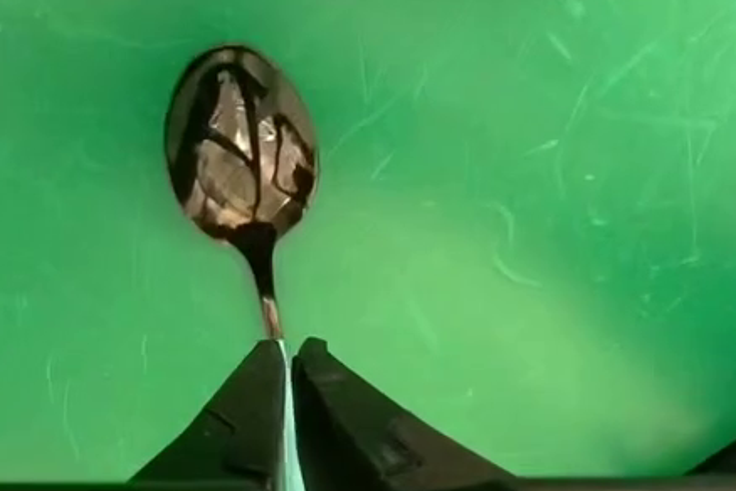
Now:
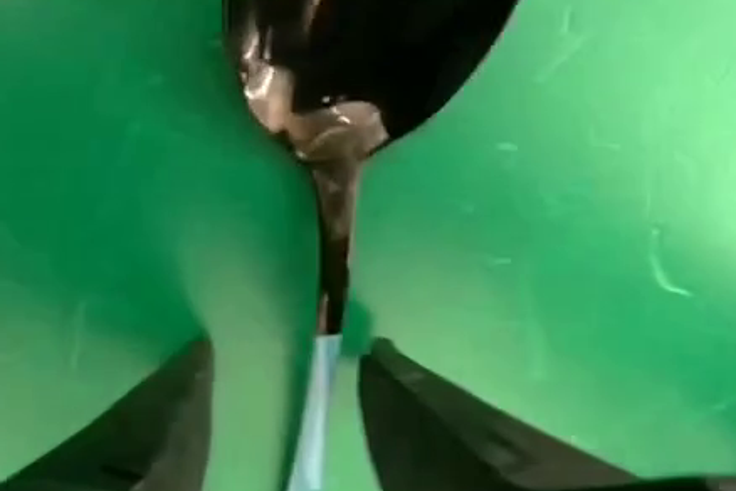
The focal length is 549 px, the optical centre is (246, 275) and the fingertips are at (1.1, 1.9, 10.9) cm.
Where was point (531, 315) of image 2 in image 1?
[419, 311]
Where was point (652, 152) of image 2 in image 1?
[466, 202]
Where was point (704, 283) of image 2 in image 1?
[543, 277]
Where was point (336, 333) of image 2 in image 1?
[280, 339]
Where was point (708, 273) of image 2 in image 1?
[544, 270]
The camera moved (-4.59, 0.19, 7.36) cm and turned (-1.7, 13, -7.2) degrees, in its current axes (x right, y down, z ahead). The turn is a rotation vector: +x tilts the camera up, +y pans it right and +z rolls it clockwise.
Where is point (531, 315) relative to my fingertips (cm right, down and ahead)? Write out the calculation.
Same point in image 1: (419, 311)
Lens distortion: small
Without the rotation = (419, 311) rotated by (1.7, -13, 7.2) degrees = (285, 306)
Shift in x = 285 − 531 = -246 px
Pixels from centre = 285 − 246 = 39 px
Depth = (focal length × move right − pixels from centre × move ahead) ÷ shift = (549 × (-4.59) − 39 × 7.36) ÷ (-246) = (-2519.91 − 287.04) ÷ (-246) = -2806.95 ÷ (-246) = 11.4 cm
Right of the camera = (x − centre x) × depth ÷ focal length = (531 − 246) × 11.4 ÷ 549 = 5.9 cm
Down from the camera = (y − centre y) × depth ÷ focal length = (315 − 275) × 11.4 ÷ 549 = 0.8 cm
Offset = (right, down, depth) − fingertips = (5.9, 0.8, 11.4) − (1.1, 1.9, 10.9) = (4.8, -1.1, 0.5) cm
Between the fingers? maybe
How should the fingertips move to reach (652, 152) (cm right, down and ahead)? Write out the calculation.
Same point in image 1: (466, 202)
Lens distortion: small
Without the rotation = (466, 202) rotated by (1.7, -13, 7.2) degrees = (340, 209)
Shift in x = 340 − 652 = -312 px
Pixels from centre = 340 − 246 = 94 px
Depth = (focal length × move right − pixels from centre × move ahead) ÷ shift = (549 × (-4.59) − 94 × 7.36) ÷ (-312) = (-2519.91 − 691.84) ÷ (-312) = -3211.75 ÷ (-312) = 10.3 cm
Right of the camera = (x − centre x) × depth ÷ focal length = (652 − 246) × 10.3 ÷ 549 = 7.6 cm
Down from the camera = (y − centre y) × depth ÷ focal length = (152 − 275) × 10.3 ÷ 549 = -2.3 cm
Offset = (right, down, depth) − fingertips = (7.6, -2.3, 10.3) − (1.1, 1.9, 10.9) = (6.5, -4.2, -0.6) cm
Between the fingers? no
